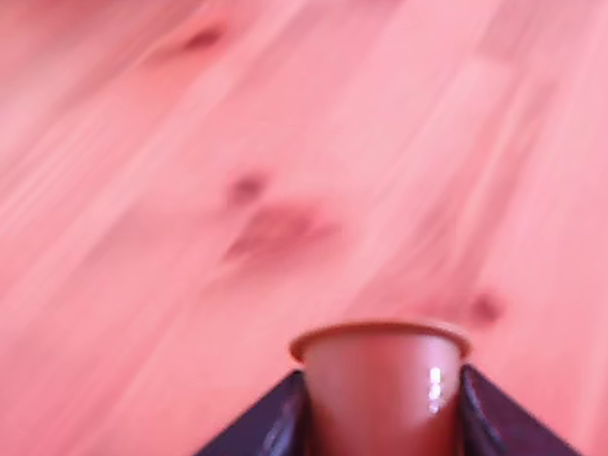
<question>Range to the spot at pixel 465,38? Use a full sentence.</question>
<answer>From where the picture was taken, the spot at pixel 465,38 is about 40.6cm away.</answer>
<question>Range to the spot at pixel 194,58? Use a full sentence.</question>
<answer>From where the picture was taken, the spot at pixel 194,58 is about 39.1cm away.</answer>
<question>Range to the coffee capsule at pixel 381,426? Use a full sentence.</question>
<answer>From where the picture was taken, the coffee capsule at pixel 381,426 is about 11.1cm away.</answer>
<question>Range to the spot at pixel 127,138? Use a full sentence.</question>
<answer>From where the picture was taken, the spot at pixel 127,138 is about 35.2cm away.</answer>
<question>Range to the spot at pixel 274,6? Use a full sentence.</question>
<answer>From where the picture was taken, the spot at pixel 274,6 is about 42.1cm away.</answer>
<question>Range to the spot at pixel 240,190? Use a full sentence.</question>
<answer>From where the picture was taken, the spot at pixel 240,190 is about 33.3cm away.</answer>
